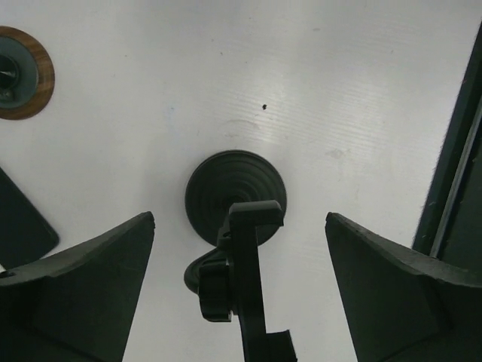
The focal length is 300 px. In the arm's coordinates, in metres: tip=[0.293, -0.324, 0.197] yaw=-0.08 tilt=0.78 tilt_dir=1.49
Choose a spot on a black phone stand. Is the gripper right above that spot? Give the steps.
Black phone stand: pixel (236, 195)
Going straight down, the gripper lands at: (239, 219)
Offset right in the image ~ -0.004 m
Offset up in the image ~ -0.011 m, after correcting for the viewing angle (in raw pixels, the point is above the landing spot)
Image right, in the arm's axes = (cos(yaw), sin(yaw)) = (cos(-0.08), sin(-0.08)) = (0.997, -0.080)
Image up, in the arm's axes = (-sin(yaw), cos(yaw)) = (0.080, 0.997)
Move = offset right * image right + offset up * image up = -0.004 * (0.997, -0.080) + (-0.011) * (0.080, 0.997) = (-0.005, -0.011) m
New position = tip + move = (0.293, -0.324) + (-0.005, -0.011) = (0.288, -0.335) m
Distance to move = sqrt((-0.005)**2 + (-0.011)**2) = 0.012 m
Lined up (within 0.02 m)? 0.012 < 0.02, so yes
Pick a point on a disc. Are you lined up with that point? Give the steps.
Disc: pixel (18, 72)
Going straight down, the gripper lands at: (239, 219)
Offset right in the image ~ -0.228 m
Offset up in the image ~ 0.117 m
Image right, in the arm's axes = (cos(yaw), sin(yaw)) = (cos(-0.08), sin(-0.08)) = (0.997, -0.080)
Image up, in the arm's axes = (-sin(yaw), cos(yaw)) = (0.080, 0.997)
Move = offset right * image right + offset up * image up = -0.228 * (0.997, -0.080) + 0.117 * (0.080, 0.997) = (-0.218, 0.135) m
New position = tip + move = (0.293, -0.324) + (-0.218, 0.135) = (0.075, -0.189) m
Distance to move = sqrt((-0.218)**2 + 0.135**2) = 0.256 m
Lined up (within 0.02 m)? 0.256 >= 0.02, so no
